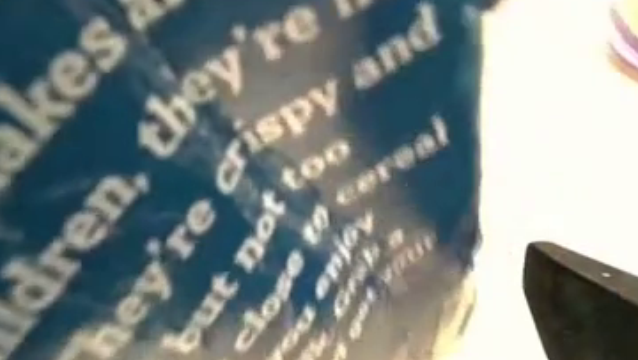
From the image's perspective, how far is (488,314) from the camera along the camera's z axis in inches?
8.40

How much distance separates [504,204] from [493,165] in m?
0.02

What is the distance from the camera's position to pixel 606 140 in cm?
23.4

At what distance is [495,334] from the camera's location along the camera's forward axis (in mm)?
211

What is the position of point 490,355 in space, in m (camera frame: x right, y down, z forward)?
(0.060, 0.062, 0.208)

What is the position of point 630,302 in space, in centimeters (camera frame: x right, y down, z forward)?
(4.2, 1.7, 8.1)

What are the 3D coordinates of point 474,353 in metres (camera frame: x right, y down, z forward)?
(0.055, 0.062, 0.208)

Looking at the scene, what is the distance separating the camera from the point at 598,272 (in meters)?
0.09

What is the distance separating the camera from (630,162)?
0.751 ft

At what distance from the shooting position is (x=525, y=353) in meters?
0.21

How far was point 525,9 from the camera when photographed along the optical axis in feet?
0.86

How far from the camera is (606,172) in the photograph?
22.8 cm

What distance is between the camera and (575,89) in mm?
244
